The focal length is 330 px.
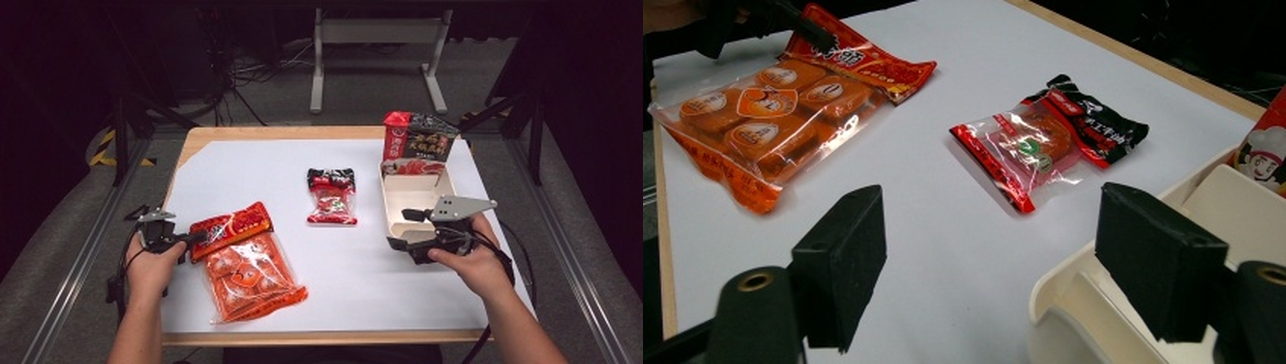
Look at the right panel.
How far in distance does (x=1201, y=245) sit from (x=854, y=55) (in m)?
0.420

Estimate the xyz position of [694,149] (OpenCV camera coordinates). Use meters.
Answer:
(-0.239, -0.029, 0.291)

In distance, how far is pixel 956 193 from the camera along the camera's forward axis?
0.271 m

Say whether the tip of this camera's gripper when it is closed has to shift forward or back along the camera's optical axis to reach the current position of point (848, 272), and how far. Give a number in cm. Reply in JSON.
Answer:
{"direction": "back", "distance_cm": 4.2}

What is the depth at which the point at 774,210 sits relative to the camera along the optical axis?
10.14 inches

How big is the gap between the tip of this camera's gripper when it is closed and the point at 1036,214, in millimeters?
152

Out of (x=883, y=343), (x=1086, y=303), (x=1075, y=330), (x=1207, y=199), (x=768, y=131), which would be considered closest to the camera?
(x=1075, y=330)

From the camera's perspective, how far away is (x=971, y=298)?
21.1 cm

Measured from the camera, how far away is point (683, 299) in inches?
8.23

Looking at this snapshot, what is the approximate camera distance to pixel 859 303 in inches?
3.01

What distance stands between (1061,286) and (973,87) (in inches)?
10.51

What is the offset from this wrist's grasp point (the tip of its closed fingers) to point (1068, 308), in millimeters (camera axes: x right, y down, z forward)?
(44, 58, 54)

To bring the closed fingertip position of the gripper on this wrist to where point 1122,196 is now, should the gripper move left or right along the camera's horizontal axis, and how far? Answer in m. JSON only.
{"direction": "right", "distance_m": 0.034}

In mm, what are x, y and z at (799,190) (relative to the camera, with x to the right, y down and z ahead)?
(-135, 7, 271)

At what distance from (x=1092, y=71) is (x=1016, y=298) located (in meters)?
0.308

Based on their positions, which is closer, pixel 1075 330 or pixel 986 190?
pixel 1075 330

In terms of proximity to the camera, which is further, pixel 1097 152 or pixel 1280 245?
pixel 1097 152

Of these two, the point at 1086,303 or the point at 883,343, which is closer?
the point at 1086,303

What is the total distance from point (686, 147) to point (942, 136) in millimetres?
233

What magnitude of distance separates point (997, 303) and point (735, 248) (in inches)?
7.42

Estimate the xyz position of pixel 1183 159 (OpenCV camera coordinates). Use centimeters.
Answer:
(20.0, -2.0, 29.8)

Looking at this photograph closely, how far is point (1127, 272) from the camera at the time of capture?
8.6 centimetres

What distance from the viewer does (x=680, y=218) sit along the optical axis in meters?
0.251

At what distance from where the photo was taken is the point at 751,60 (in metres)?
0.414

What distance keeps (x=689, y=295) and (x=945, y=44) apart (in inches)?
15.18

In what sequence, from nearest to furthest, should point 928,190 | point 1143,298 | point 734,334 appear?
point 734,334 → point 1143,298 → point 928,190

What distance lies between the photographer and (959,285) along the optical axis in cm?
21.6
